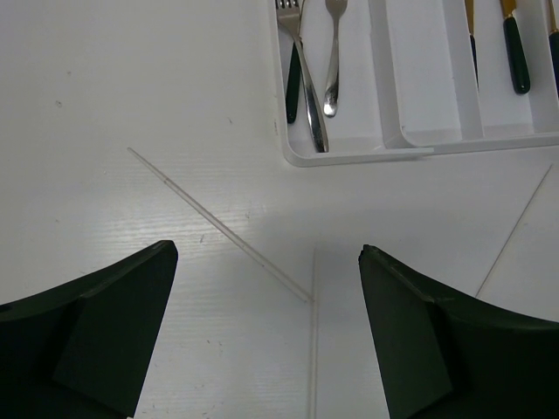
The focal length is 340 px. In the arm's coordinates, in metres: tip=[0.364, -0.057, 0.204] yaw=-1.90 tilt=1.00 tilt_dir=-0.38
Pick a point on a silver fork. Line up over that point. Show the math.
Silver fork: pixel (288, 12)
Where the gripper would land: (260, 251)
Offset right in the image ≈ 0.025 m
Offset up in the image ≈ 0.238 m
Image right, in the arm's axes = (cos(yaw), sin(yaw)) = (cos(-1.90), sin(-1.90)) = (-0.323, -0.946)
Image up, in the arm's axes = (-sin(yaw), cos(yaw)) = (0.946, -0.323)
Move = offset right × image right + offset up × image up = 0.025 × (-0.323, -0.946) + 0.238 × (0.946, -0.323) = (0.217, -0.101) m
Target = tip + move = (0.364, -0.057) + (0.217, -0.101) = (0.581, -0.158) m
Length of the move = √(0.217² + (-0.101)²) = 0.239 m
Lined up before moving (within 0.02 m)? 0.239 ≥ 0.02, so no
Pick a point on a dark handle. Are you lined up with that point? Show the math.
Dark handle: pixel (517, 60)
Where the gripper would land: (260, 251)
Offset right in the image ≈ 0.262 m
Offset up in the image ≈ 0.196 m
Image right, in the arm's axes = (cos(yaw), sin(yaw)) = (cos(-1.90), sin(-1.90)) = (-0.323, -0.946)
Image up, in the arm's axes = (-sin(yaw), cos(yaw)) = (0.946, -0.323)
Move = offset right × image right + offset up × image up = 0.262 × (-0.323, -0.946) + 0.196 × (0.946, -0.323) = (0.101, -0.311) m
Target = tip + move = (0.364, -0.057) + (0.101, -0.311) = (0.465, -0.368) m
Length of the move = √(0.101² + (-0.311)²) = 0.327 m
Lined up (within 0.02 m)? 0.327 ≥ 0.02, so no
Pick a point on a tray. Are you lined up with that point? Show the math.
Tray: pixel (412, 102)
Where the gripper would land: (260, 251)
Offset right in the image ≈ 0.154 m
Offset up in the image ≈ 0.152 m
Image right, in the arm's axes = (cos(yaw), sin(yaw)) = (cos(-1.90), sin(-1.90)) = (-0.323, -0.946)
Image up, in the arm's axes = (-sin(yaw), cos(yaw)) = (0.946, -0.323)
Move = offset right × image right + offset up × image up = 0.154 × (-0.323, -0.946) + 0.152 × (0.946, -0.323) = (0.094, -0.195) m
Target = tip + move = (0.364, -0.057) + (0.094, -0.195) = (0.458, -0.252) m
Length of the move = √(0.094² + (-0.195)²) = 0.216 m
Lined up (within 0.02 m)? 0.216 ≥ 0.02, so no
